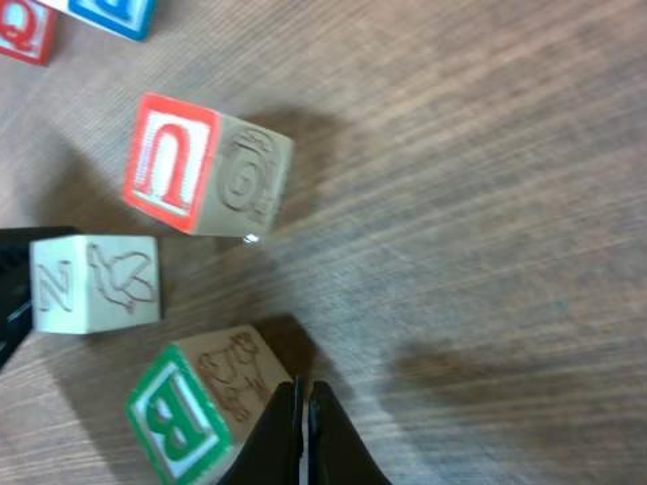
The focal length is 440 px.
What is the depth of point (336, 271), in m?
0.117
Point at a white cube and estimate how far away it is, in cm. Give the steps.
Location: (95, 271)
Edge pixels: (31, 286), (158, 281)
Size in the image = sqrt((158 - 31)**2 + (286 - 281)**2) = 127 px
True size ~ 4.1 cm
Depth = focal length * true size / size in the image = 440 * 4.1 / 127 = 14.2 cm
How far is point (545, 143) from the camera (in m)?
0.091
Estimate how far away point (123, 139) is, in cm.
16.9
